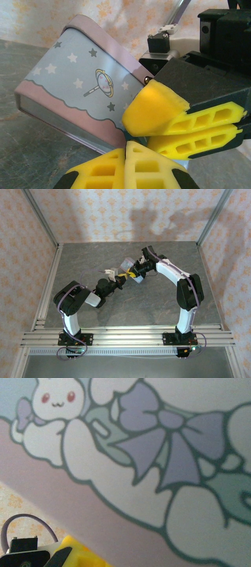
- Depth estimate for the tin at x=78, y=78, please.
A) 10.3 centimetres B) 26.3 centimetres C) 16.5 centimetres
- A)
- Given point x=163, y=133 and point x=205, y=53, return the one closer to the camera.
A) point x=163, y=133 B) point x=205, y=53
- A)
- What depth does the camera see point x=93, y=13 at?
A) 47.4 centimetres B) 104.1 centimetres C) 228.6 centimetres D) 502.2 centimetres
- A)
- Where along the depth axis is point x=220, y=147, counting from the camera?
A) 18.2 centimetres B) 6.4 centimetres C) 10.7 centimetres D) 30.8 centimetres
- C)
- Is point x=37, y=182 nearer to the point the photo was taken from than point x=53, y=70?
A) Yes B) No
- B)
